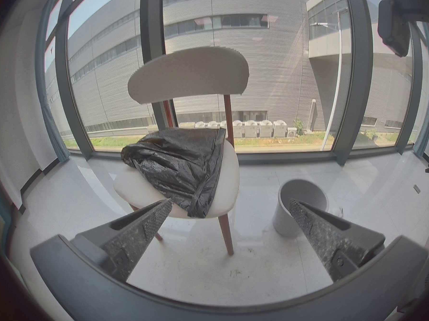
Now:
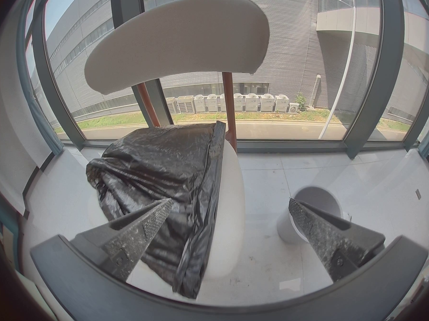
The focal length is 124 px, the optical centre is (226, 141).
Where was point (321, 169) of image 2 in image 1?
[311, 175]
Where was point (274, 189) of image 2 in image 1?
[269, 192]
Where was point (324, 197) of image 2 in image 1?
[311, 189]
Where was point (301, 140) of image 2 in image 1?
[292, 152]
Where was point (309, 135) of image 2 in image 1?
[298, 147]
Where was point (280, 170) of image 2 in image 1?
[274, 177]
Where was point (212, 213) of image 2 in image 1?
[217, 170]
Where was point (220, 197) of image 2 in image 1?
[222, 165]
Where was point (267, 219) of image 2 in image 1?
[263, 216]
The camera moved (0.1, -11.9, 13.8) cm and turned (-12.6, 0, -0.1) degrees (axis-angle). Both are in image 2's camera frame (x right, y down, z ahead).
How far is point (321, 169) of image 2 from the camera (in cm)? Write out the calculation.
Match in image 1: (311, 175)
Lens distortion: too large to triangulate
Depth by eye ~ 72.3 cm
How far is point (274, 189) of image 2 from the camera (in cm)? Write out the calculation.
Match in image 1: (269, 192)
Lens distortion: too large to triangulate
Depth by eye ~ 66.1 cm
